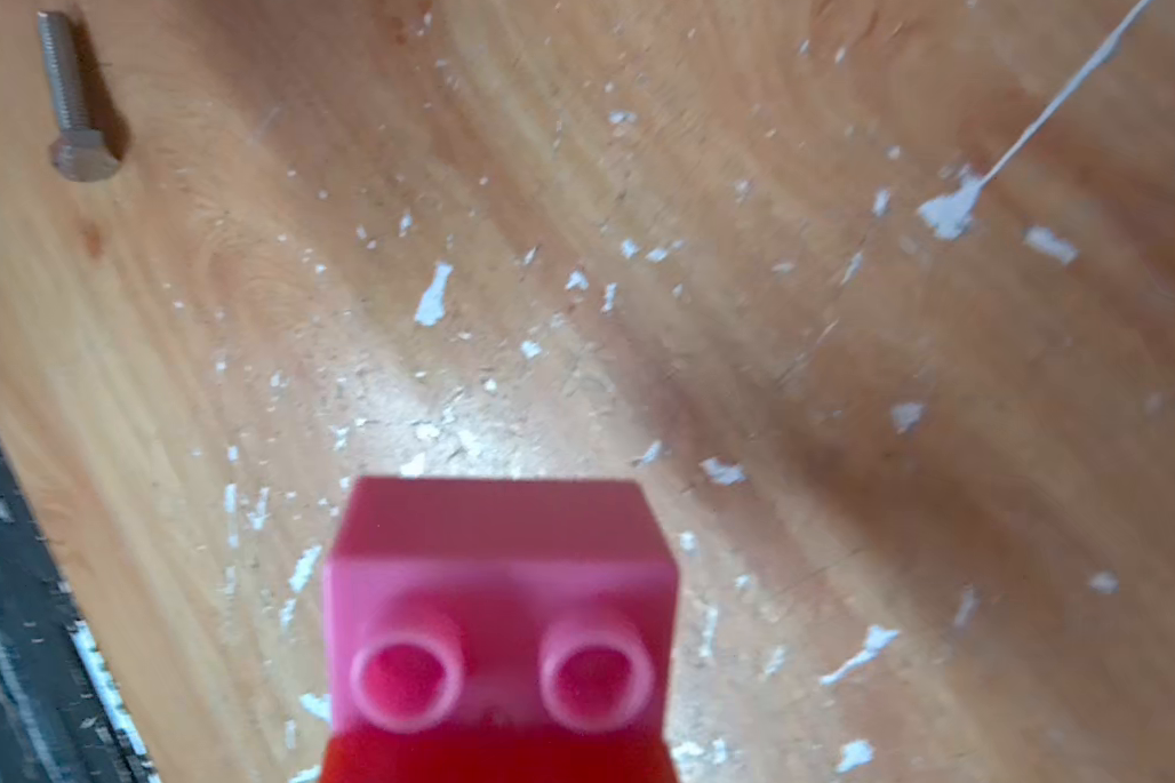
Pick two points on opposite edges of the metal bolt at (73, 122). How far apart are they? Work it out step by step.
Actual size ~ 7.3 cm
Edges: (39, 12), (92, 182)
Apparent size = sqrt((92 - 39)**2 + (182 - 12)**2) = 178 px
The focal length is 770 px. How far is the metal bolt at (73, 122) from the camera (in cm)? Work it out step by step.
Depth = focal length * actual size / apparent size = 770 * 7.3 / 178 = 31.6 cm
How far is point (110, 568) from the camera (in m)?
0.336
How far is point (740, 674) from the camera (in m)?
0.203
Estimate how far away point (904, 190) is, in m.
0.176
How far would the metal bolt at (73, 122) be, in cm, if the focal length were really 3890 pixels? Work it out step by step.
Depth = focal length * actual size / apparent size = 3890 * 7.3 / 178 = 159.5 cm
